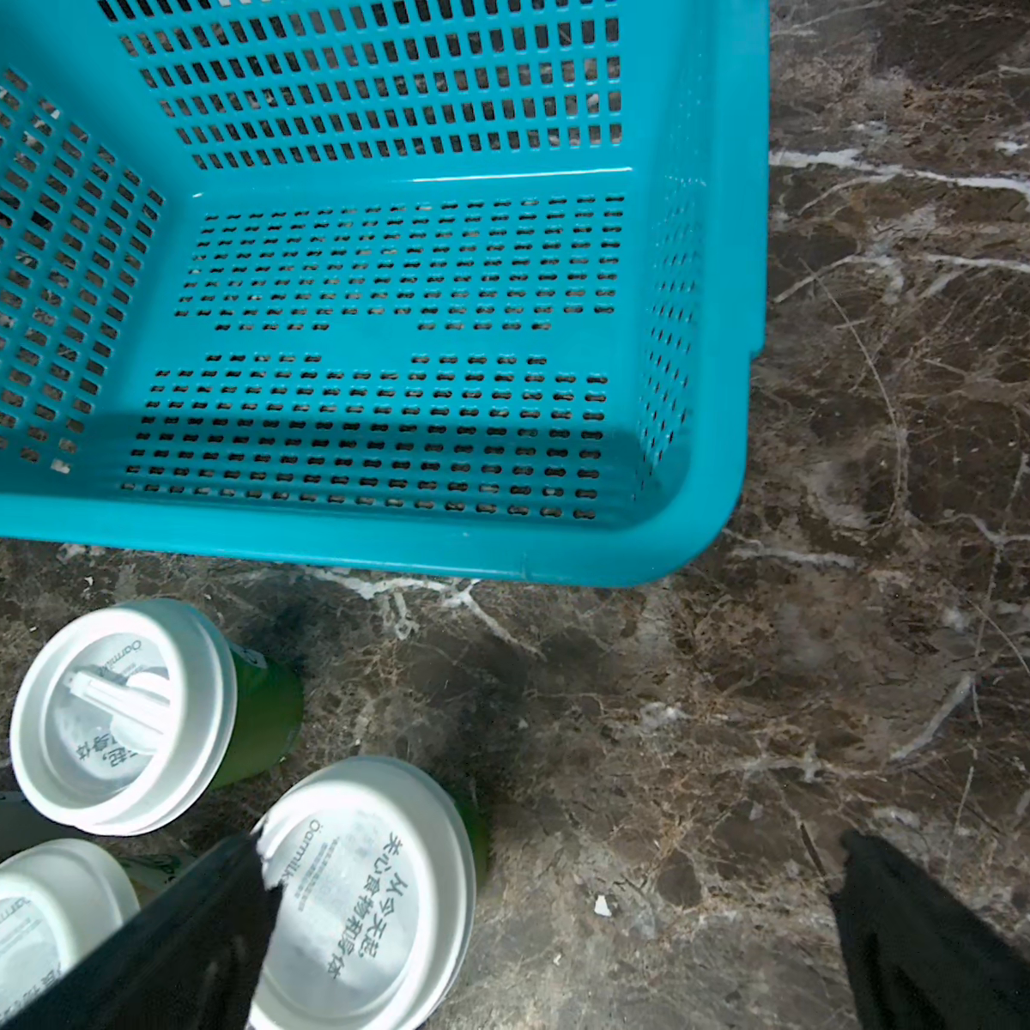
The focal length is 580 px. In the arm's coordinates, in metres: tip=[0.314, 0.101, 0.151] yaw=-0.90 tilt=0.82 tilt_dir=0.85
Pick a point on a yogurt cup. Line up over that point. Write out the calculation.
Yogurt cup: pixel (155, 713)
Where the gripper would land: (619, 795)
Error right in the picture ≈ -0.148 m
Error up in the picture ≈ 0.026 m
Picture right, in the arm's axes = (cos(yaw), sin(yaw)) = (cos(-0.90), sin(-0.90)) = (0.622, -0.783)
Picture up, in the arm's axes = (-sin(yaw), cos(yaw)) = (0.783, 0.622)
Move = error right · picture right + error up · picture up = -0.148 · (0.622, -0.783) + 0.026 · (0.783, 0.622) = (-0.072, 0.132) m
Target = tip + move = (0.314, 0.101) + (-0.072, 0.132) = (0.242, 0.233) m
Distance to move = √((-0.072)² + 0.132²) = 0.150 m
Lined up already (within 0.02 m)? 0.150 ≥ 0.02, so no
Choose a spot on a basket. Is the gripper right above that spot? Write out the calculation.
Basket: pixel (287, 281)
Where the gripper would land: (619, 795)
Error right in the picture ≈ -0.176 m
Error up in the picture ≈ 0.247 m
Picture right, in the arm's axes = (cos(yaw), sin(yaw)) = (cos(-0.90), sin(-0.90)) = (0.622, -0.783)
Picture up, in the arm's axes = (-sin(yaw), cos(yaw)) = (0.783, 0.622)
Move = error right · picture right + error up · picture up = -0.176 · (0.622, -0.783) + 0.247 · (0.783, 0.622) = (0.084, 0.291) m
Target = tip + move = (0.314, 0.101) + (0.084, 0.291) = (0.398, 0.392) m
Distance to move = √(0.084² + 0.291²) = 0.303 m
Lined up (within 0.02 m)? 0.303 ≥ 0.02, so no
